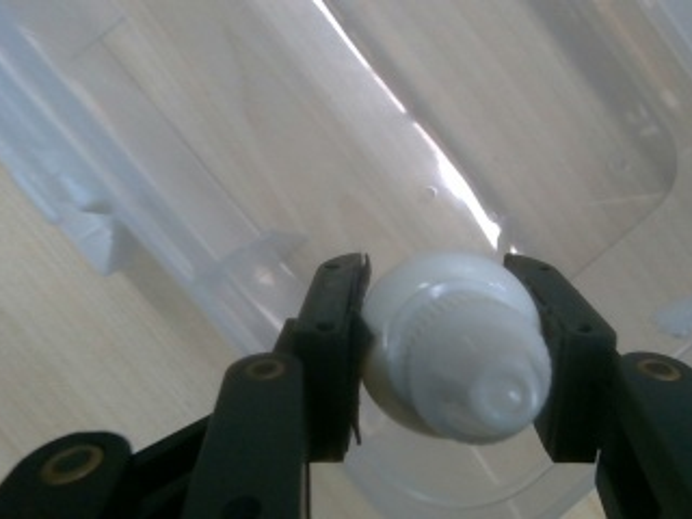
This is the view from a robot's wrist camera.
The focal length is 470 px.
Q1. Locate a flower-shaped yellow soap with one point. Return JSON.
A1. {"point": null}

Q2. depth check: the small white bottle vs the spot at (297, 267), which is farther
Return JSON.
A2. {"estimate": "spot at (297, 267)"}

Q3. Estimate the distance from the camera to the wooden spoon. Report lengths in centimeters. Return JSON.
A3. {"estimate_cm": null}

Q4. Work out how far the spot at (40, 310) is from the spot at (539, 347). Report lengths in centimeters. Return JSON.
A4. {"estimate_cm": 22.0}

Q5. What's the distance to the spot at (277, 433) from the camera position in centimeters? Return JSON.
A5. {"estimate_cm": 5.9}

